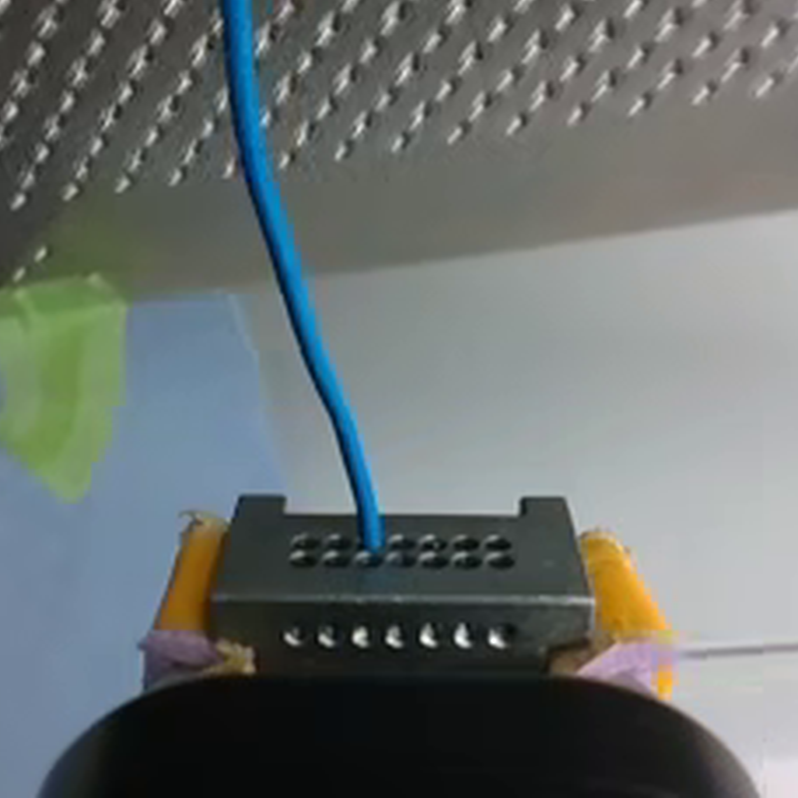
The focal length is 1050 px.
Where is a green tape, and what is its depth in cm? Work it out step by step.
Position in the image: (47, 327)
Edges: (34, 284), (70, 498)
Apparent span = √((70 - 34)² + (498 - 284)²) = 217 px
Real span ≈ 8.7 cm
Distance from the camera = focal length · real span / apparent span = 1050 · 8.7 / 217 = 42.1 cm
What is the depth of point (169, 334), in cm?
57.9
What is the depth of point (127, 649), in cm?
69.6
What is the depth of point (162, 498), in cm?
62.3
